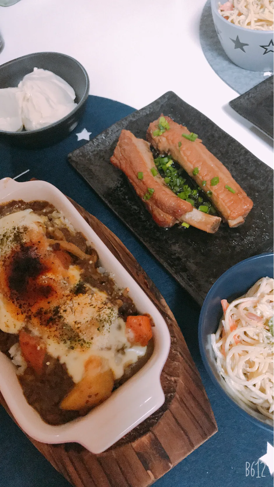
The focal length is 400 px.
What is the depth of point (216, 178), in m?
0.36
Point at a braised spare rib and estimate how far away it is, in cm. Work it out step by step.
Position in the image: (202, 169)
Edge pixels: (155, 121), (246, 215)
Size in the image = √((246 - 155)² + (215 - 121)²) = 131 px
Actual size ≈ 12.0 cm
Distance = focal length · actual size / size in the image = 400 · 12.0 / 131 = 36.6 cm
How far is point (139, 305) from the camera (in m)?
0.29
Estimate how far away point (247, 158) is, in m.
0.38
